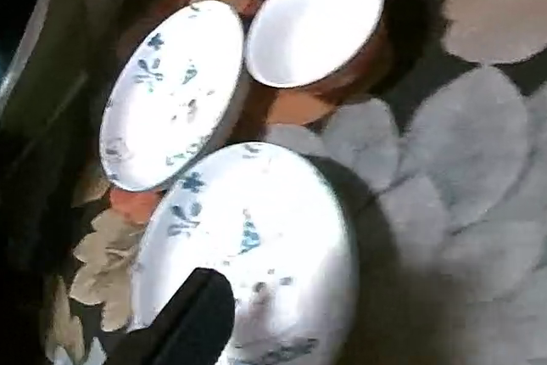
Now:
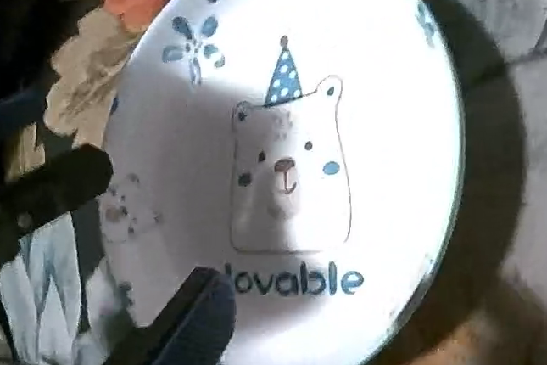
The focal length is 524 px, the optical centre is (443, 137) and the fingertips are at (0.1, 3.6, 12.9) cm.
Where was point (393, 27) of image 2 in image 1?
[305, 188]
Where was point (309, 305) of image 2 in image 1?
out of view
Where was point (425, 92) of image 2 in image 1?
[329, 225]
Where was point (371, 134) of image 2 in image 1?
[305, 256]
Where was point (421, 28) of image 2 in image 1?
[321, 186]
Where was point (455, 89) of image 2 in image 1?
[346, 219]
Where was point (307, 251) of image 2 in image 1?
[280, 335]
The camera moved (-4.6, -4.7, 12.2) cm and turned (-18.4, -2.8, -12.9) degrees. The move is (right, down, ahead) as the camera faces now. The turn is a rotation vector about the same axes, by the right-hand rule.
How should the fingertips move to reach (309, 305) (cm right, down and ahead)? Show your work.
Match in image 1: out of view, so can't triangulate
Estimated depth ≈ 19.8 cm
Right of the camera ≈ -5.3 cm
Down from the camera ≈ 6.7 cm
From the fingertips = (right, down, depth) − fingertips = (-5.3, 6.7, 19.8) − (0.1, 3.6, 12.9) = (-5.4, 3.1, 6.9) cm
Between the fingers? no
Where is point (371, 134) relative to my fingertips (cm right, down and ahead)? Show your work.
Match in image 1: (305, 256)
Lens distortion: too large to triangulate
Estimated depth ≈ 20.5 cm
Right of the camera = (x − centre x) × depth ÷ focal length = (371 − 443) × 20.5 ÷ 524 = -2.8 cm
Down from the camera = (y − centre y) × depth ÷ focal length = (134 − 137) × 20.5 ÷ 524 = -0.1 cm
From the fingertips = (right, down, depth) − fingertips = (-2.8, -0.1, 20.5) − (0.1, 3.6, 12.9) = (-2.9, -3.7, 7.6) cm
Between the fingers? no
